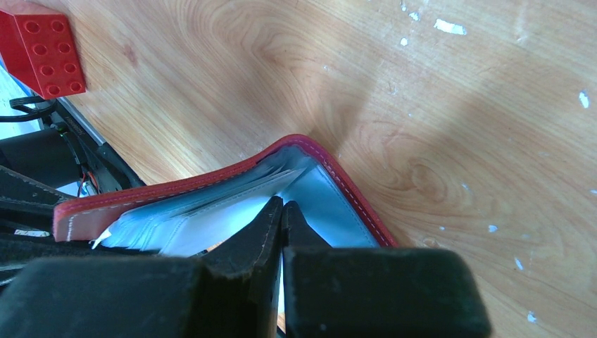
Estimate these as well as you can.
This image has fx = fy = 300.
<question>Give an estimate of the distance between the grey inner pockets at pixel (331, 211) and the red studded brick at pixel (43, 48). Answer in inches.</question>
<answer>My estimate is 10.3 inches.</answer>
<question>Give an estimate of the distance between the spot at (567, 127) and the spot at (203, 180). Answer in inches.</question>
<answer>My estimate is 4.8 inches.</answer>
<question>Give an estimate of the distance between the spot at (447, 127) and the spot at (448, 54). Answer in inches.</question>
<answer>My estimate is 0.9 inches.</answer>
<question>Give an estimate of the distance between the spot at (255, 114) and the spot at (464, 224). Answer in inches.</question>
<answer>My estimate is 4.0 inches.</answer>
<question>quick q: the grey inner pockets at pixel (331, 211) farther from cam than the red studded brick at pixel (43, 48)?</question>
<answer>no</answer>
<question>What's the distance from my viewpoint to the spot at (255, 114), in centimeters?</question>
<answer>I'd estimate 14.9 centimeters.</answer>
